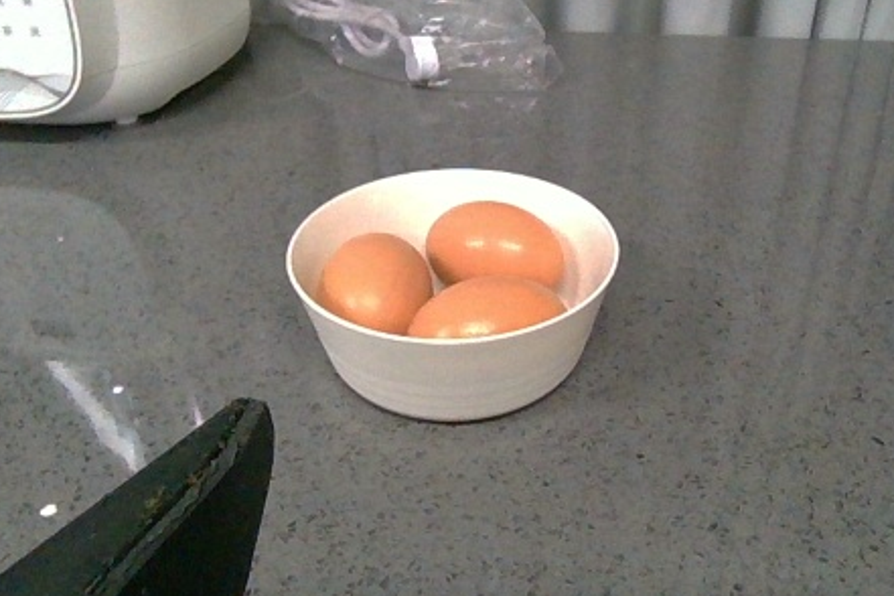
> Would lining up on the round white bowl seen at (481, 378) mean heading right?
Nope.
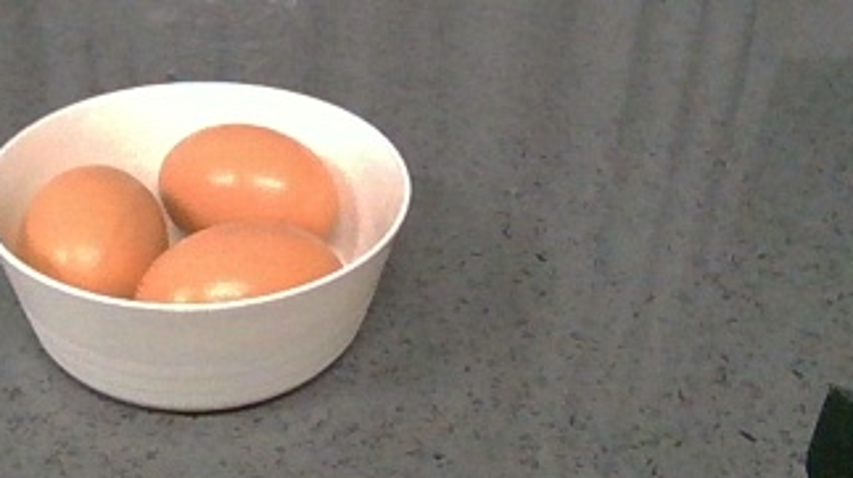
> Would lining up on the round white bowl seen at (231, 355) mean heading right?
Nope.
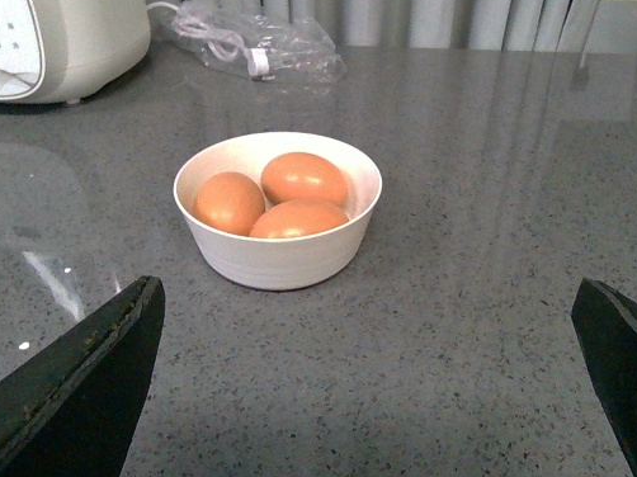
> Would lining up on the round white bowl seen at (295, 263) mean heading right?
Nope.
